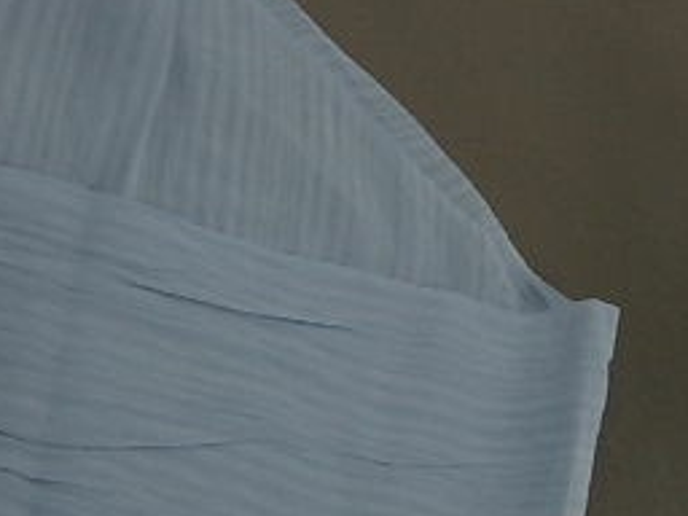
the spot at pixel x=673, y=487 camera depth: 407 millimetres
the spot at pixel x=60, y=468 camera depth: 265 millimetres
the spot at pixel x=240, y=388 camera depth: 302 millimetres
the spot at pixel x=159, y=275 camera depth: 295 millimetres
the spot at pixel x=326, y=210 camera depth: 339 millimetres
the spot at pixel x=299, y=477 camera depth: 305 millimetres
the spot at pixel x=267, y=162 depth from viewpoint: 331 millimetres
real distance the spot at pixel x=240, y=388 to the spot at pixel x=673, y=487: 176 millimetres
